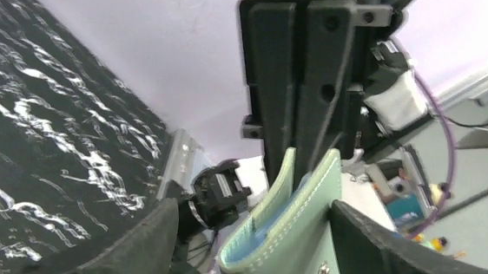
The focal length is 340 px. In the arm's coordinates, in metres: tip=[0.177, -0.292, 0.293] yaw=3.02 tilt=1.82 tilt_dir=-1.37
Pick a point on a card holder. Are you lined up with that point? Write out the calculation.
Card holder: at (277, 260)
Spot straight below the gripper: (252, 207)
Offset right in the image ≈ 0.002 m
Offset up in the image ≈ -0.039 m
Image right, in the arm's axes = (cos(yaw), sin(yaw)) = (cos(3.02), sin(3.02)) = (-0.993, 0.121)
Image up, in the arm's axes = (-sin(yaw), cos(yaw)) = (-0.121, -0.993)
Move = offset right × image right + offset up × image up = 0.002 × (-0.993, 0.121) + (-0.039) × (-0.121, -0.993) = (0.003, 0.039) m
Goal = tip + move = (0.177, -0.292) + (0.003, 0.039) = (0.180, -0.253) m
Distance to move = √(0.003² + 0.039²) = 0.039 m
Lined up (within 0.02 m)? 0.039 ≥ 0.02, so no
